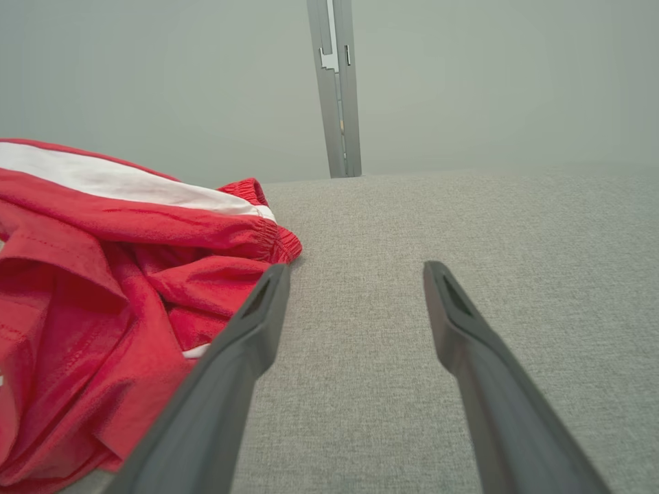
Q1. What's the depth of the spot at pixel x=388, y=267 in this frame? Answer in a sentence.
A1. From where the picture was taken, the spot at pixel x=388, y=267 is about 27.8 centimeters away.

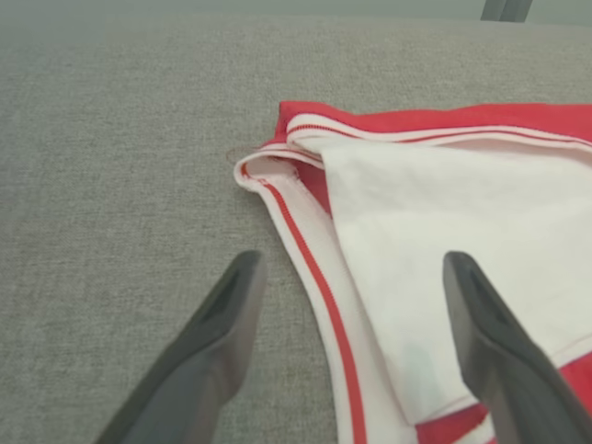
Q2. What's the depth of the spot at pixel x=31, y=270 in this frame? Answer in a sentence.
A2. From where the picture was taken, the spot at pixel x=31, y=270 is about 16.3 centimeters away.

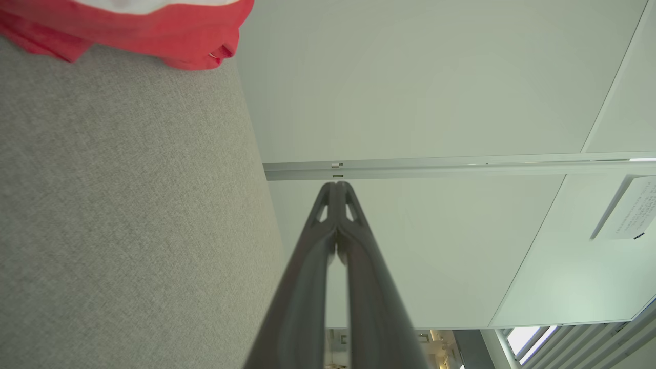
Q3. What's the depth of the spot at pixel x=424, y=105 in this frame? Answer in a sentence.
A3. From where the picture was taken, the spot at pixel x=424, y=105 is about 67.9 centimeters away.

